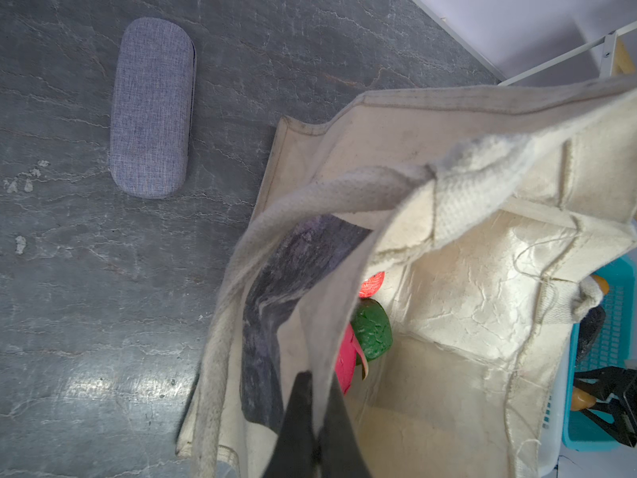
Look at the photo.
distance the spot at 507,423 to the spot at 628,47 (millimetres):
564
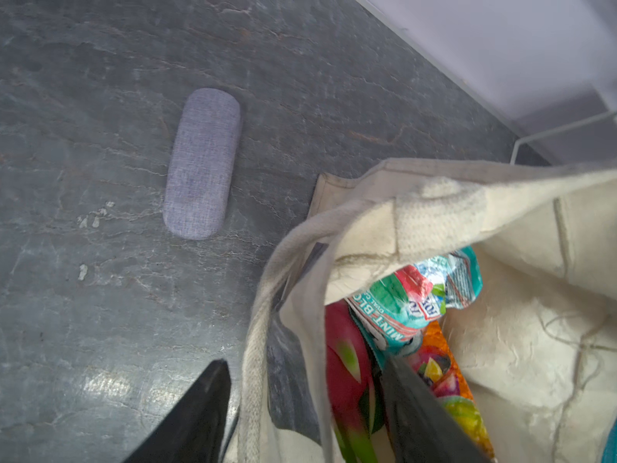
distance the spot at 608,241 to the spot at 538,351 (millimetres):
149
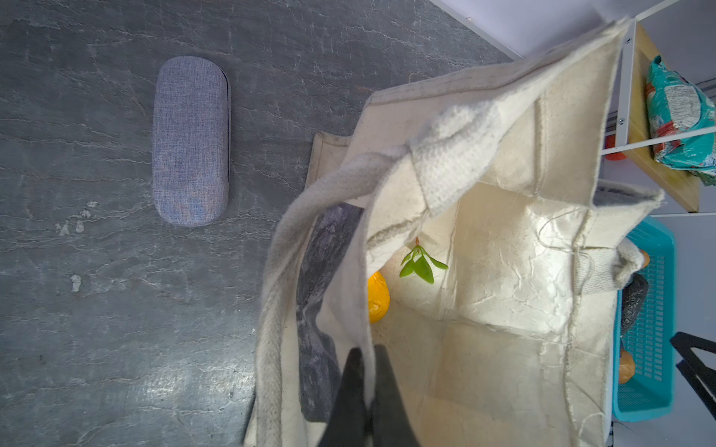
distance the spot at 139,117 to the spot at 505,242 (millimetres):
387
